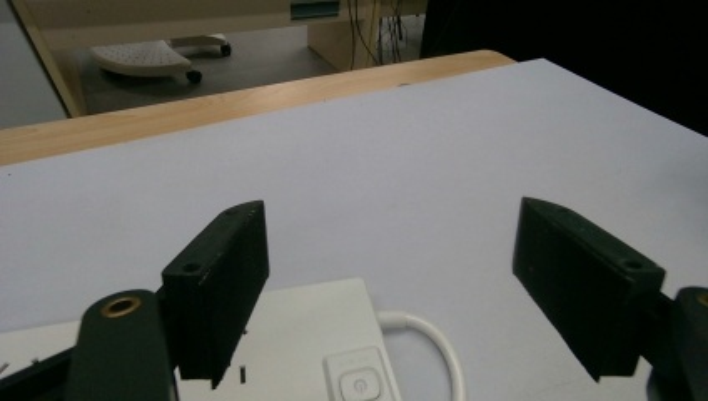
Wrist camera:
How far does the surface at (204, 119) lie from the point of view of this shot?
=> about 39.6 cm
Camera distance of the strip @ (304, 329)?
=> about 18.6 cm
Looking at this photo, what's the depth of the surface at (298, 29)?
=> about 224.1 cm
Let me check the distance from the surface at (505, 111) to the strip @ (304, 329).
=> about 37.1 cm
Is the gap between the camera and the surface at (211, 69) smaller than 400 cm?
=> yes
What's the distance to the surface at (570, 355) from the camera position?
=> about 21.7 cm
